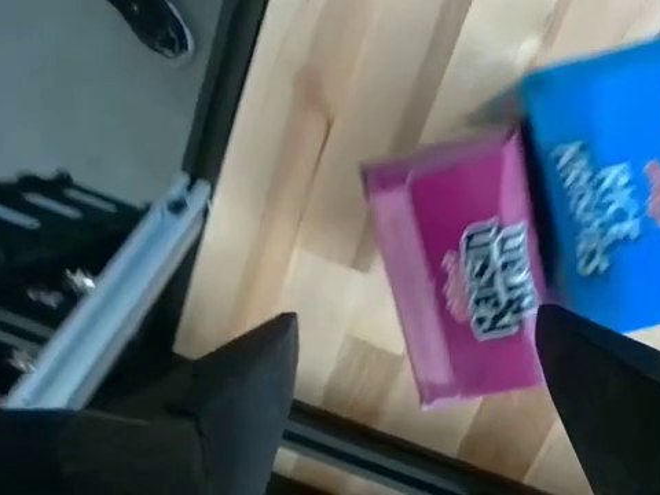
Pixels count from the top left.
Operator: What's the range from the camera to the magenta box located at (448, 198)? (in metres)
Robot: Along the camera's viewing axis, the magenta box located at (448, 198) is 0.111 metres out.
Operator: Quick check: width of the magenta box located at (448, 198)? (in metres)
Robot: The real width of the magenta box located at (448, 198) is roughly 0.039 metres.
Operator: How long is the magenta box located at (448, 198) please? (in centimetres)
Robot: In the real world, the longest dimension of the magenta box located at (448, 198) is about 6.9 centimetres.
